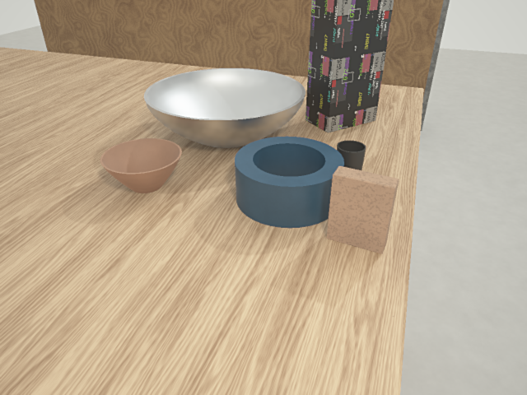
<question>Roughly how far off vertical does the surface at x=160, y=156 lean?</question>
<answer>Approx. 34 deg</answer>
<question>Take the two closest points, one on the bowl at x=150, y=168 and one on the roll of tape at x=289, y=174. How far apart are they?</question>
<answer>Approx. 0.063 meters</answer>
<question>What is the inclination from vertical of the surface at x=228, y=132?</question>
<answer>Approx. 32 deg</answer>
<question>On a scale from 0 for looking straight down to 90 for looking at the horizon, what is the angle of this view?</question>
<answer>Approx. 58 deg</answer>
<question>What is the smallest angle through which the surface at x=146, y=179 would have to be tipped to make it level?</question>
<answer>Approx. 59 deg</answer>
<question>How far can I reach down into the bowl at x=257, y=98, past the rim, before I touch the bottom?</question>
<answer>Approx. 0.061 meters</answer>
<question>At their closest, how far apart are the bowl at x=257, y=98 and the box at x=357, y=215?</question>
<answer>Approx. 0.148 meters</answer>
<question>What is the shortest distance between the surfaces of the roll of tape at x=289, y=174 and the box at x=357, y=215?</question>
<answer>Approx. 0.015 meters</answer>
